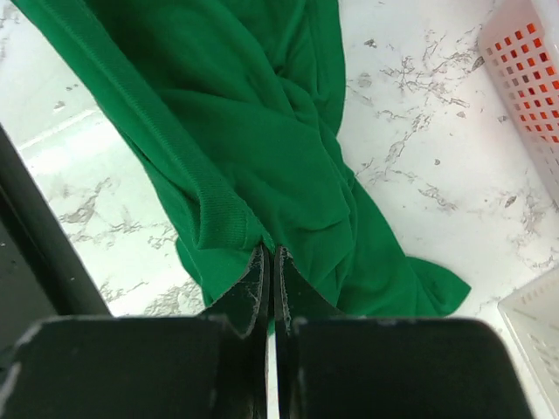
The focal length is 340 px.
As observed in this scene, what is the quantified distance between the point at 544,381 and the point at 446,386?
39.4 cm

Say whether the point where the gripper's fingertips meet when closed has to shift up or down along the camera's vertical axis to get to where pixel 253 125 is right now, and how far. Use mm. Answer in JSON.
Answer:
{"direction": "up", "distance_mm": 77}

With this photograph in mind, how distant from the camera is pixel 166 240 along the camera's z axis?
284 mm

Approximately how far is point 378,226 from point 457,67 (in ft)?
0.524

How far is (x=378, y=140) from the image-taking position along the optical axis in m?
0.296

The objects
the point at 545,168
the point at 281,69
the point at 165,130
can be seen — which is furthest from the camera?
the point at 545,168

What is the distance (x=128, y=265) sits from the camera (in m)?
0.282

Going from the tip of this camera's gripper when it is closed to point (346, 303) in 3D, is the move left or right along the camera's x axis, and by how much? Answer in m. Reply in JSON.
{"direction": "right", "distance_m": 0.057}

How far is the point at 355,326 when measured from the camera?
0.034 m

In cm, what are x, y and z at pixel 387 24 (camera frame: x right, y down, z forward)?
(9.4, -16.0, 29.1)

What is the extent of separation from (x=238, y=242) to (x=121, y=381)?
4.70 inches

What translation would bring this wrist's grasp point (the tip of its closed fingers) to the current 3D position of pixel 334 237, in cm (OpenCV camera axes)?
(4.3, -0.1, 9.6)

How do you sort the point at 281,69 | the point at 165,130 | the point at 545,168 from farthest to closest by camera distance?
1. the point at 545,168
2. the point at 281,69
3. the point at 165,130

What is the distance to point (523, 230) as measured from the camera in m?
0.315

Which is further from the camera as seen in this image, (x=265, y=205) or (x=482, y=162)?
(x=482, y=162)

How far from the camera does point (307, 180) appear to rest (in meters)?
0.233

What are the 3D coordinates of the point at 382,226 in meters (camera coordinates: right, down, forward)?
(0.086, 0.013, 0.283)

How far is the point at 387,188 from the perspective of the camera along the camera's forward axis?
299 millimetres

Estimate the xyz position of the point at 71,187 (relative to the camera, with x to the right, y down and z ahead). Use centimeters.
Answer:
(-16.8, -1.9, 27.5)

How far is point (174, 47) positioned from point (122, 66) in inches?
4.22

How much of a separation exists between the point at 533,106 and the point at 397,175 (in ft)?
0.367

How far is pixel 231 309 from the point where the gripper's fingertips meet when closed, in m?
0.066

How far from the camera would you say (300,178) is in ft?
0.761

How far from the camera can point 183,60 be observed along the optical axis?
0.230 m

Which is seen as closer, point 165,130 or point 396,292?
point 165,130

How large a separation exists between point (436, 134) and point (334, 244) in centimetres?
14.7

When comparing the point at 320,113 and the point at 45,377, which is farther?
the point at 320,113
